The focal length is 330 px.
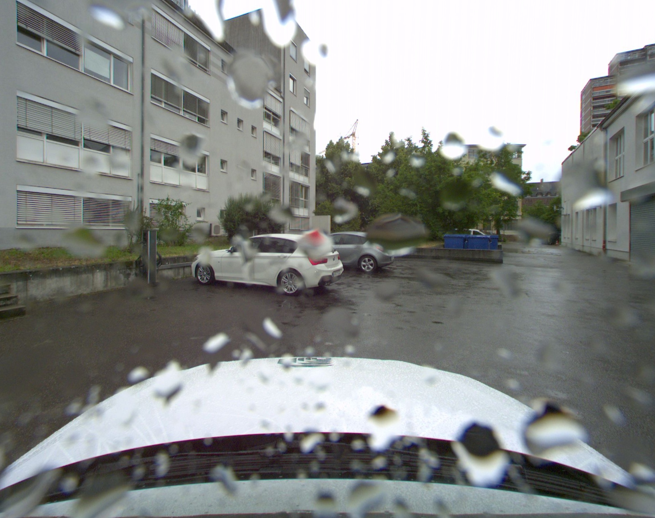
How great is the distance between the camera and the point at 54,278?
644 cm

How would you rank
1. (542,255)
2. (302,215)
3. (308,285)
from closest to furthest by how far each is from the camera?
(308,285) → (542,255) → (302,215)

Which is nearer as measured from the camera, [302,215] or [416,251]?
[416,251]

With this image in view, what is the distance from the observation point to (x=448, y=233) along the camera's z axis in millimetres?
24096

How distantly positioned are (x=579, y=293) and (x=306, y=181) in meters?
25.5

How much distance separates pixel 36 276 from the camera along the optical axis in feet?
20.1

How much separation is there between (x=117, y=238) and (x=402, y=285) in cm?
1178

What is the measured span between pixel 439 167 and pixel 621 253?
11.5 meters

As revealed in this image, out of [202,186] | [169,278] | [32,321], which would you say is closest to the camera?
[32,321]

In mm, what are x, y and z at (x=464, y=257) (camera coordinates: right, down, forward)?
(6346, -124, 16110)

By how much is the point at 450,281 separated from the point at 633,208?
48.9ft

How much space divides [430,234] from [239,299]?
816 inches

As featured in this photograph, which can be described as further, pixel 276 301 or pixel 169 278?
pixel 169 278

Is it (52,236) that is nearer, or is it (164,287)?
(164,287)

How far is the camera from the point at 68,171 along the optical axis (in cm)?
1123

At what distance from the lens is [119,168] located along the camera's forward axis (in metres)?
13.3

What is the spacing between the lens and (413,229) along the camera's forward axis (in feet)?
82.6

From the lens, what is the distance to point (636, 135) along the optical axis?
17876 millimetres

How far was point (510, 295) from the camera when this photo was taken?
812 cm

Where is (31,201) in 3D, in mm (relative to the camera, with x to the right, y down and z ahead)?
(-10122, -1912, 10246)

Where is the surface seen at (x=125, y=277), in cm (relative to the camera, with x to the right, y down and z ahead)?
(-517, 47, 800)

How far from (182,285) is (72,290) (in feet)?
8.08

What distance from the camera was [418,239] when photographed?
26.4 m
